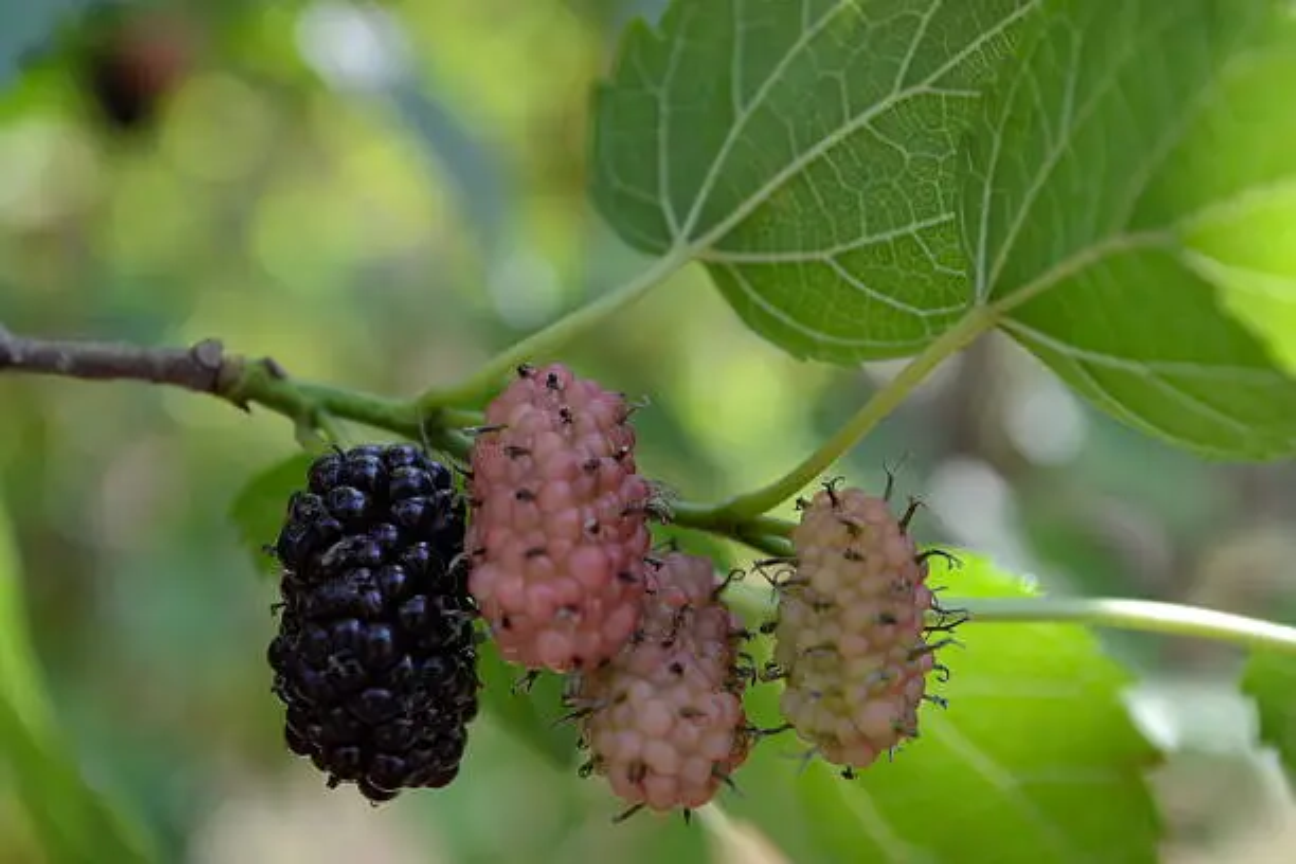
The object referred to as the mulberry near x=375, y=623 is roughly 2.4 centimetres long.
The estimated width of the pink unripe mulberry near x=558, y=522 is 1.2 centimetres.
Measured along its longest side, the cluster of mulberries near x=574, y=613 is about 4.4 centimetres.
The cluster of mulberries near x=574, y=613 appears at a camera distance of 16.0 centimetres.
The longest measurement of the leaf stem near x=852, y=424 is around 2.6 centimetres.
